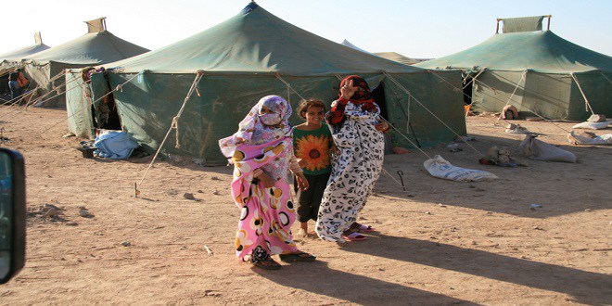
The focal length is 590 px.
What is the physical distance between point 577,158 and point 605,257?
18.6 ft

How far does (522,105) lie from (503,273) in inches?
512

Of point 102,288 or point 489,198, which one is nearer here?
point 102,288

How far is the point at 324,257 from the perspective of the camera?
177 inches

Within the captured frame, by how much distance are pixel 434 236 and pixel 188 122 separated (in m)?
4.83

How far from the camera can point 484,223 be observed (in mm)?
5629

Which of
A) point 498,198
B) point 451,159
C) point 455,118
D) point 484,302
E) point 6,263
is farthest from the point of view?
point 455,118

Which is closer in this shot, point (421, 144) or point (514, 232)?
point (514, 232)

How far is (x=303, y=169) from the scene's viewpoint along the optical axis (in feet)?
15.9

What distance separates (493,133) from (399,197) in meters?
6.89

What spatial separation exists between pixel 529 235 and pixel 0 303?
409 cm

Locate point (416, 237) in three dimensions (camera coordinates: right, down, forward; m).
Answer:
(0.96, 0.73, 5.09)

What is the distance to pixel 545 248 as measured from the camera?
15.6ft

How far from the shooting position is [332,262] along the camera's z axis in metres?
4.35

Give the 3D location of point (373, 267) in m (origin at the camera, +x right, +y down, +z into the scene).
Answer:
(0.49, 0.83, 4.27)

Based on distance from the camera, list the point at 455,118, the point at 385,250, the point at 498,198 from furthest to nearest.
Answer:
the point at 455,118 → the point at 498,198 → the point at 385,250

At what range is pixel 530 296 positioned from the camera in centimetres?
371

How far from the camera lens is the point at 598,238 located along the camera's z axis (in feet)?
16.6

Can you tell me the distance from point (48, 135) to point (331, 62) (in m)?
6.32

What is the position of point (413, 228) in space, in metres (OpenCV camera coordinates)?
(0.98, 0.69, 5.41)

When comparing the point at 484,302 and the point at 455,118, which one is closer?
the point at 484,302

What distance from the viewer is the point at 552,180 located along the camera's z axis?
309 inches

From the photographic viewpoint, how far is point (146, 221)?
564 cm
